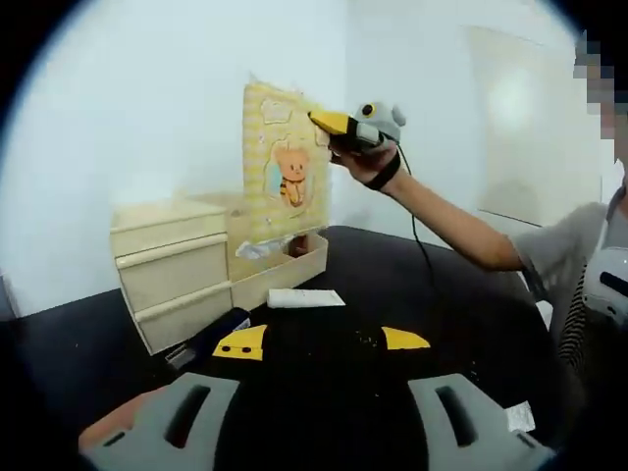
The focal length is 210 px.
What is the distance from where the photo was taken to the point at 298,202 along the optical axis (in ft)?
0.745

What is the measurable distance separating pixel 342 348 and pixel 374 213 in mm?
601

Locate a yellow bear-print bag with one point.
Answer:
(285, 172)

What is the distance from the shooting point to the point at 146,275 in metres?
0.145

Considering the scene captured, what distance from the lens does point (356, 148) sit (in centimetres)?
28.1

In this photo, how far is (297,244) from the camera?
387mm

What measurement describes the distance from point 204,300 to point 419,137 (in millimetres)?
735

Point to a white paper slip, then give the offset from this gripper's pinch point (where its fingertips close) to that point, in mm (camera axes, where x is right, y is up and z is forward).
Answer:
(305, 298), offset (-16, -40, 164)

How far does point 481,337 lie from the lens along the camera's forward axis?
20.5cm

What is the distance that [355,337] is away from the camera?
236 mm

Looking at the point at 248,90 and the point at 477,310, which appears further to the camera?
the point at 477,310

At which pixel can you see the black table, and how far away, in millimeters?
[442, 294], 330 millimeters

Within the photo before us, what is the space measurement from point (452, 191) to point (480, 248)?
356 mm

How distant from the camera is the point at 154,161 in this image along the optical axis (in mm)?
275

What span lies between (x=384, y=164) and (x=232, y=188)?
1.075 feet

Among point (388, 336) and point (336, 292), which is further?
point (336, 292)

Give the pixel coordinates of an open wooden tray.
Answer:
(285,270)

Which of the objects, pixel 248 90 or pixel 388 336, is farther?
pixel 248 90

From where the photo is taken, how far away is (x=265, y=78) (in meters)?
0.416

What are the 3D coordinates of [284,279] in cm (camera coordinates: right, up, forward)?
(-5.3, -6.8, 31.7)

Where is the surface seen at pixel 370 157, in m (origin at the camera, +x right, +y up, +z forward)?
(0.081, 0.121, 0.300)
